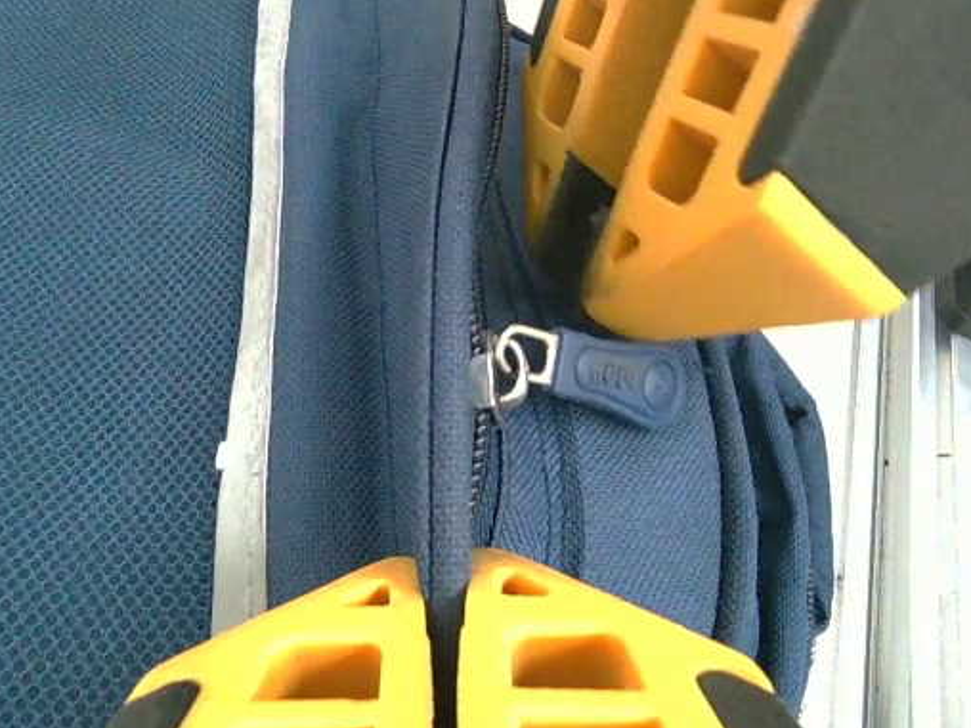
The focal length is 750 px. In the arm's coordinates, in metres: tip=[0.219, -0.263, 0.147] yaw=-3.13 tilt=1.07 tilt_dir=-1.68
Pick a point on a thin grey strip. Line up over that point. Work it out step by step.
Thin grey strip: pixel (239, 566)
Going straight down, the gripper lands at: (440, 586)
Gap right in the image ≈ -0.026 m
Gap up in the image ≈ 0.007 m
Image right, in the arm's axes = (cos(yaw), sin(yaw)) = (cos(-3.13), sin(-3.13)) = (-1.000, -0.012)
Image up, in the arm's axes = (-sin(yaw), cos(yaw)) = (0.012, -1.000)
Move = gap right * image right + gap up * image up = -0.026 * (-1.000, -0.012) + 0.007 * (0.012, -1.000) = (0.026, -0.007) m
Goal = tip + move = (0.219, -0.263) + (0.026, -0.007) = (0.245, -0.270) m
Length of the move = sqrt(0.026^2 + (-0.007)^2) = 0.027 m
Lined up before moving (within 0.02 m)? 0.027 >= 0.02, so no
